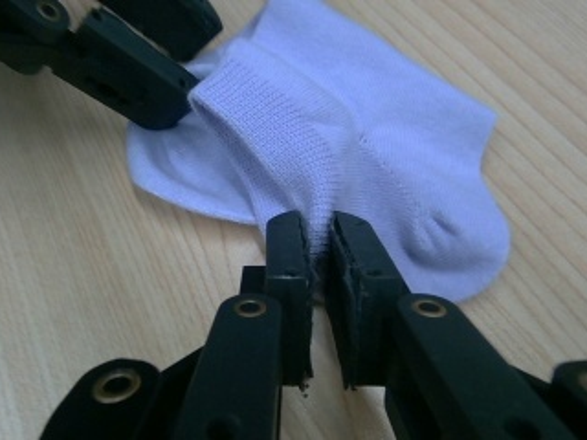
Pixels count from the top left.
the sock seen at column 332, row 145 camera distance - 0.091m
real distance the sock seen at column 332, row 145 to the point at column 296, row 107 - 0.012m
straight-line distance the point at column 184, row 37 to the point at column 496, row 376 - 0.136m
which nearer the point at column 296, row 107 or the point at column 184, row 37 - the point at column 296, row 107
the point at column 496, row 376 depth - 0.054m
